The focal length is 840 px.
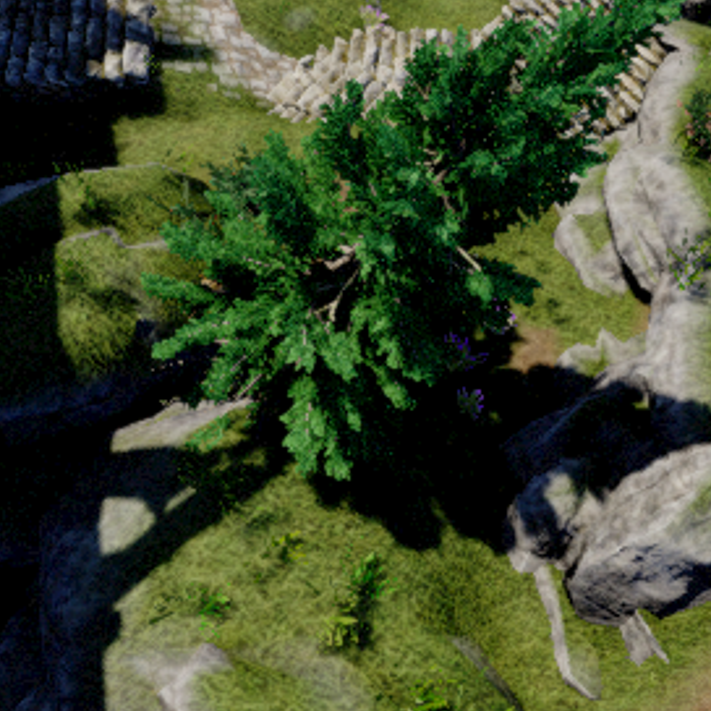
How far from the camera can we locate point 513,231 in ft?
47.4

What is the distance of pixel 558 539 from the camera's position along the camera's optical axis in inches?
431

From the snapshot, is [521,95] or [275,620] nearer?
[521,95]

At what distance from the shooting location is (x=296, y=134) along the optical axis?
15000 mm

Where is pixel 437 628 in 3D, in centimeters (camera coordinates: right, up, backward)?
(105, -315, -1071)

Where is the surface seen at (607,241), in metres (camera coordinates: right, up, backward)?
(4.43, 2.02, -14.10)

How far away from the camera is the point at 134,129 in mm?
15247

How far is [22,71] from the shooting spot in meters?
14.9

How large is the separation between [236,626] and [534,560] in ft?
12.3

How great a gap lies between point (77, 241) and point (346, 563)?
5735 millimetres

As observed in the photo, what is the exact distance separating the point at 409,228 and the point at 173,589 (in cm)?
528

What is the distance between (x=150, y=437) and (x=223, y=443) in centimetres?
106

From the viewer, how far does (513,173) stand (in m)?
7.76

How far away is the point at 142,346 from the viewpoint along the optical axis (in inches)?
476

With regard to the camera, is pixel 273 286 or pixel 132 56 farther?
pixel 132 56

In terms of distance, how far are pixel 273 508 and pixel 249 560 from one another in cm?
65

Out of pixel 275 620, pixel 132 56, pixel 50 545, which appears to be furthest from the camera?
pixel 132 56

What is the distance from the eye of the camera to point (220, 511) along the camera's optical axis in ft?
36.1

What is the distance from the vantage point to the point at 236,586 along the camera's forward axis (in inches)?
418

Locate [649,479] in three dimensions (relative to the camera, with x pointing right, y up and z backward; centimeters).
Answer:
(364, -145, -1036)

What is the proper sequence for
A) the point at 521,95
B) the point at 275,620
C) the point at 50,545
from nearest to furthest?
1. the point at 521,95
2. the point at 275,620
3. the point at 50,545

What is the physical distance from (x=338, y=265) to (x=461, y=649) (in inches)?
189
